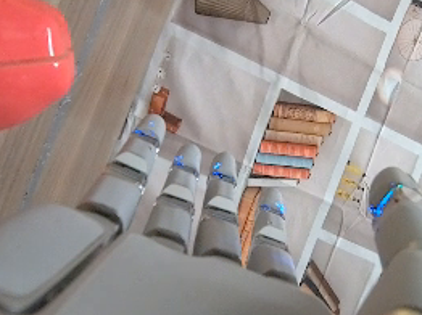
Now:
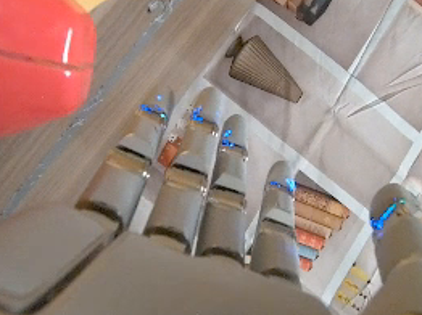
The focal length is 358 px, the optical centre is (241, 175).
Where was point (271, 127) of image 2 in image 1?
[247, 54]
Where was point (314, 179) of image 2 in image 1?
[297, 93]
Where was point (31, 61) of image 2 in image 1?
[26, 63]
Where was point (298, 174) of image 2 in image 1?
[281, 92]
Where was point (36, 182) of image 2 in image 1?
[47, 159]
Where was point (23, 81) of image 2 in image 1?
[21, 83]
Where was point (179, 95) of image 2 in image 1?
[152, 46]
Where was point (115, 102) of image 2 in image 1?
[94, 70]
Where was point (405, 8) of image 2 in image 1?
out of view
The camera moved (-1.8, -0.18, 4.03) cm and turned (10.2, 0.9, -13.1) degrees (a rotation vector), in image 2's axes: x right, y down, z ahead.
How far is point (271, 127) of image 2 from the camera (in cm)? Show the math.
In image 1: (247, 54)
Lens distortion: small, but non-square pixels can throw off triangulation
Depth by eye ≈ 57.4 cm
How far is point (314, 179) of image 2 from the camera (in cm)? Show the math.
In image 1: (297, 93)
Lens distortion: small, but non-square pixels can throw off triangulation
Depth by eye ≈ 58.1 cm
